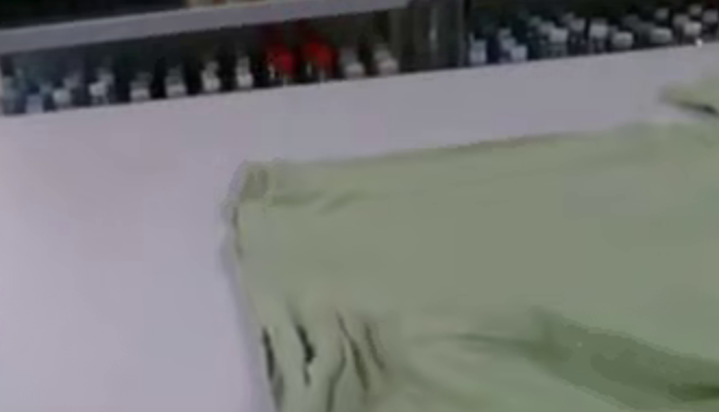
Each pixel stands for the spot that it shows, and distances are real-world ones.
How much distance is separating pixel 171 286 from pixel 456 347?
0.545 ft

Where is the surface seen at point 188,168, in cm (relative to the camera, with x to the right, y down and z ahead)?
(-12.5, -2.6, 51.7)

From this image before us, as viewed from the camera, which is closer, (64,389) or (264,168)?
(64,389)

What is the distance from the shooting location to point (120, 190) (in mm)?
492

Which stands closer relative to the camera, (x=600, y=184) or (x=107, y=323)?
(x=107, y=323)

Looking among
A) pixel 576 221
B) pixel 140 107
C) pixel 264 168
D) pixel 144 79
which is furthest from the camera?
pixel 144 79

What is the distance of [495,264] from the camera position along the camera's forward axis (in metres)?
0.381

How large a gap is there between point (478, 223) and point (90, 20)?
3.753ft

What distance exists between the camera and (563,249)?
0.392m

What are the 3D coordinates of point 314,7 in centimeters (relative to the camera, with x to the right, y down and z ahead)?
(-9.0, -37.2, 140.7)

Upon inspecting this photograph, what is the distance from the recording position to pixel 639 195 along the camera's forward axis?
1.453 ft

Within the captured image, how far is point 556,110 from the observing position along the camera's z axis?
583 mm

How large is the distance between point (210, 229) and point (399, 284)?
0.138 meters

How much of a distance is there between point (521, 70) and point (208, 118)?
0.279 metres

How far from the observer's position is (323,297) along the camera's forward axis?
345 mm

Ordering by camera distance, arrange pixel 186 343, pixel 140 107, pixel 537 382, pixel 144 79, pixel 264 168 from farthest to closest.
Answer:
1. pixel 144 79
2. pixel 140 107
3. pixel 264 168
4. pixel 186 343
5. pixel 537 382

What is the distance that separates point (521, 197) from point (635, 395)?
180 millimetres

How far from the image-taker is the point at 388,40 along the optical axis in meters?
1.653

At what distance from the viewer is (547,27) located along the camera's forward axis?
62.60 inches

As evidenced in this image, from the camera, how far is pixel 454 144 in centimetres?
53.5

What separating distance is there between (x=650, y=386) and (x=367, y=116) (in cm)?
35.2

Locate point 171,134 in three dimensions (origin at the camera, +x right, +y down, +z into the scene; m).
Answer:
(-0.153, -0.057, 0.576)

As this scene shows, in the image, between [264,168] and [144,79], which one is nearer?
[264,168]
